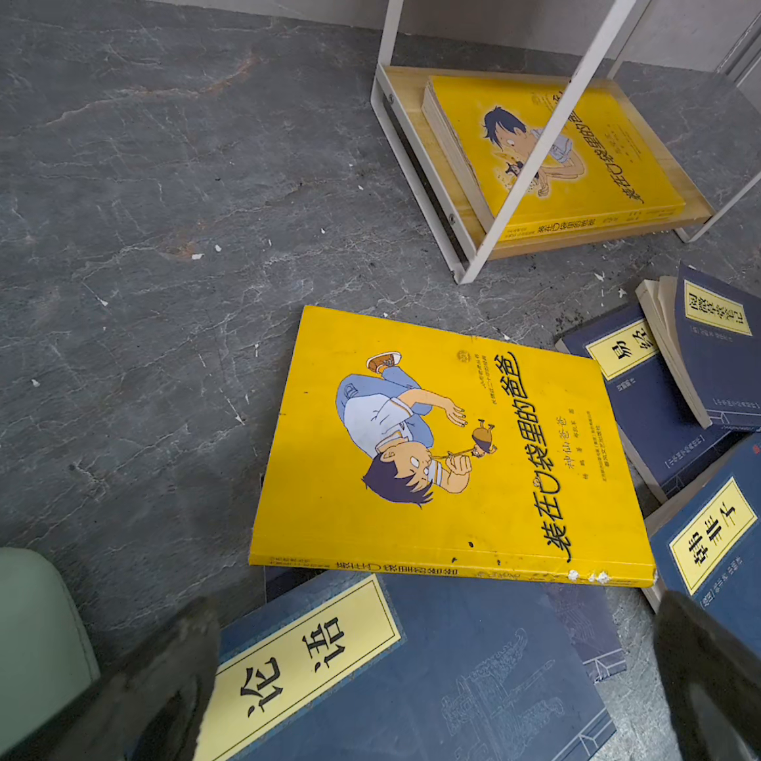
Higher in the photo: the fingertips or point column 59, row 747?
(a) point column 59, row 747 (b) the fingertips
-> (b) the fingertips
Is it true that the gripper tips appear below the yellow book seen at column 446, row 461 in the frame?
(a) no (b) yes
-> (b) yes
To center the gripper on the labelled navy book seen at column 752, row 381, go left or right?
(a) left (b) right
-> (b) right
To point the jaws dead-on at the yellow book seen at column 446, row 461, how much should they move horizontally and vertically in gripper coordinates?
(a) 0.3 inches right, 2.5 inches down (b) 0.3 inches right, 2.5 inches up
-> (a) 0.3 inches right, 2.5 inches down
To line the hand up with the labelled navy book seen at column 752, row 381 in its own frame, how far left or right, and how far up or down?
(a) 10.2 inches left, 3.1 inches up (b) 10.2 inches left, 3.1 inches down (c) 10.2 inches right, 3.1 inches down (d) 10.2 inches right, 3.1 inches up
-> (c) 10.2 inches right, 3.1 inches down
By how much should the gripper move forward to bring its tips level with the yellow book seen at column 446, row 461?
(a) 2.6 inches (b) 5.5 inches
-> (b) 5.5 inches
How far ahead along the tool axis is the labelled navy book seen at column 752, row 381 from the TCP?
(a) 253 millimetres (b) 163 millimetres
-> (a) 253 millimetres
